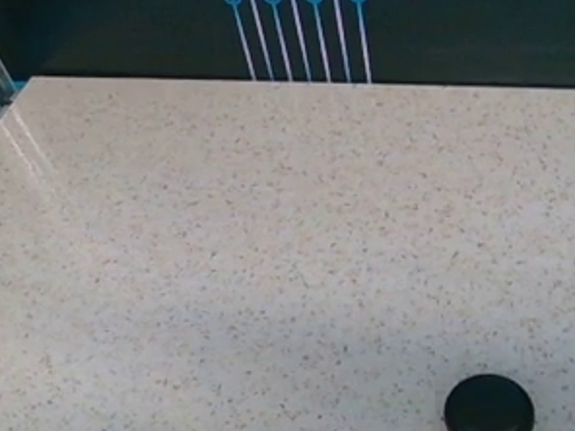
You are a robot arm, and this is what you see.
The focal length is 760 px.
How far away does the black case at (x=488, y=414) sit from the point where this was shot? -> about 0.431 m
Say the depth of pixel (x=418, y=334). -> about 0.498 m
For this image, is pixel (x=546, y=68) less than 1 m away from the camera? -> yes
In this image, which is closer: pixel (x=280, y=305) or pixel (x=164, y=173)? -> pixel (x=280, y=305)
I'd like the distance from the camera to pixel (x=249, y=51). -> about 0.708 m
